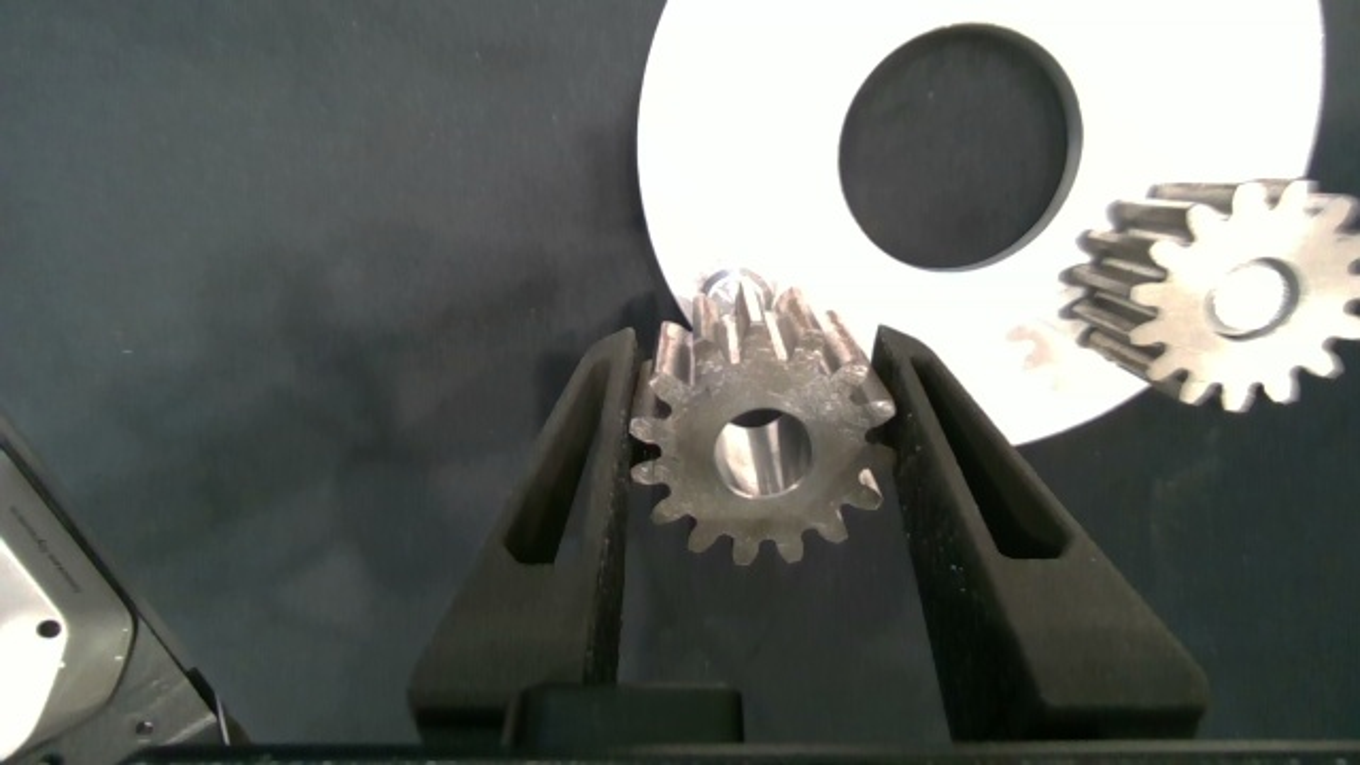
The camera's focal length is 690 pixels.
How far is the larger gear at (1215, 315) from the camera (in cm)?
12.2
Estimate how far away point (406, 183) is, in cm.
16.5
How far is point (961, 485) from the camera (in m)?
0.085
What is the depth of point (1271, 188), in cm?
11.4
